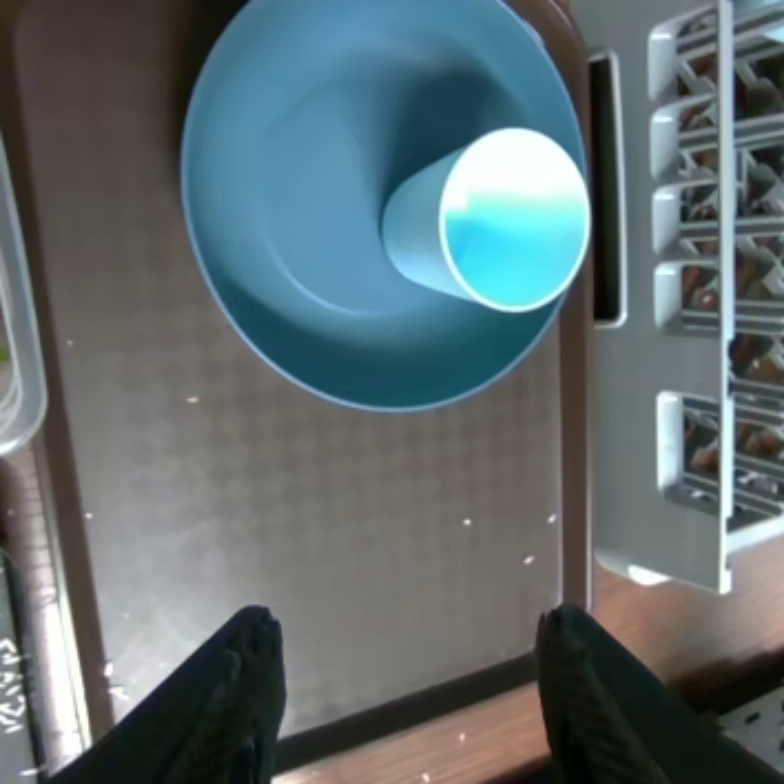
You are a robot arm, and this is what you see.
Seen from the wrist camera, if the gripper carried a box over to the light-blue cup, which way would the gripper move, left or right?
Answer:
right
With pixel x growing to the right, is the gripper's x-coordinate larger or smaller than the light-blue cup's in the camera image?
Answer:
smaller
